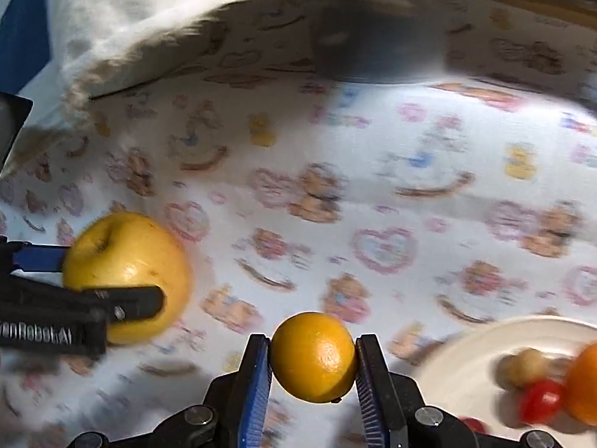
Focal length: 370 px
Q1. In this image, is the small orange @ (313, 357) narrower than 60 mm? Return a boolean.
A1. true

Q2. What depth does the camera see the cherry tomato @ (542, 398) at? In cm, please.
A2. 15.1 cm

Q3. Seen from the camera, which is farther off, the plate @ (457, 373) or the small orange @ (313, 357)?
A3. the plate

